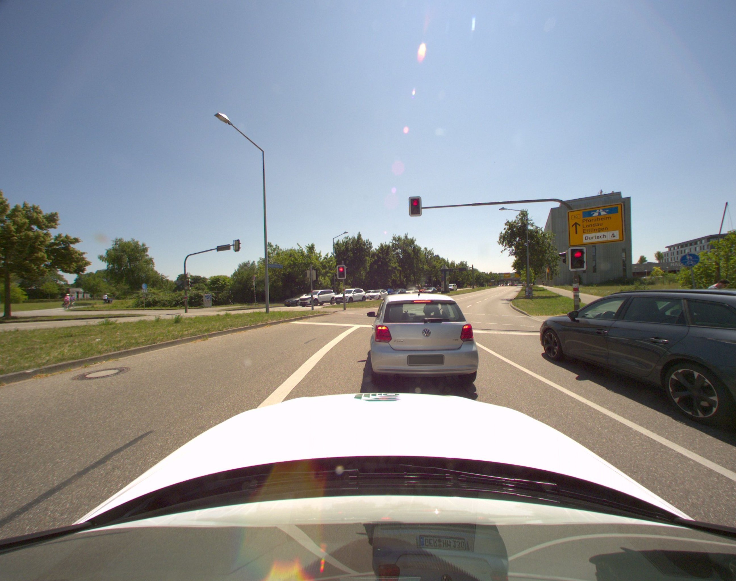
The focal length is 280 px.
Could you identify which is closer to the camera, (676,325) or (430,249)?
(676,325)

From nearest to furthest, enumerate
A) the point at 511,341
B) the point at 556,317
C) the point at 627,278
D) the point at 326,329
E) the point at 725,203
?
the point at 556,317, the point at 511,341, the point at 326,329, the point at 725,203, the point at 627,278

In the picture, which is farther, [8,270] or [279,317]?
[8,270]

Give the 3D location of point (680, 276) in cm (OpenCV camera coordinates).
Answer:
(1599, -64, 1433)

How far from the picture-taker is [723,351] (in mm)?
2774

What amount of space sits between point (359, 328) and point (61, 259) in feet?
98.1

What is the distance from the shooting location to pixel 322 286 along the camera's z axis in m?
47.7

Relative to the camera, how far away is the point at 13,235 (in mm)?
20534

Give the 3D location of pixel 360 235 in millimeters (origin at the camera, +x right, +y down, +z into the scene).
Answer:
(-2151, -8742, 45910)

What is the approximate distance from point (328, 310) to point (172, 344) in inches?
492

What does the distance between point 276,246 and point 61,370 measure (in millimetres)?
32771

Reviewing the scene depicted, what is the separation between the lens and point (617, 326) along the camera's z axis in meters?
4.11

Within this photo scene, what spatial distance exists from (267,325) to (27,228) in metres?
25.2

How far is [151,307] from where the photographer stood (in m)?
33.4

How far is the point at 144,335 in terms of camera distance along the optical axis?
8492mm

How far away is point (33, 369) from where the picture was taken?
17.0 ft

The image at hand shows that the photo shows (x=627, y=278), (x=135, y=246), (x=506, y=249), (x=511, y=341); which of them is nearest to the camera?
(x=511, y=341)

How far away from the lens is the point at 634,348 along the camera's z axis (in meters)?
3.69

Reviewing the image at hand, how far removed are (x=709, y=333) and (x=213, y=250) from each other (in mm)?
27463

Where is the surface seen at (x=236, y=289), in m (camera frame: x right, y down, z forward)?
(-17.84, 0.11, 35.95)

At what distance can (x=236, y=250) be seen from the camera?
23.0 metres

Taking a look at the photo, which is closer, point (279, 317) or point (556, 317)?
point (556, 317)

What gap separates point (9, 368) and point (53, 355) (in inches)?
41.6
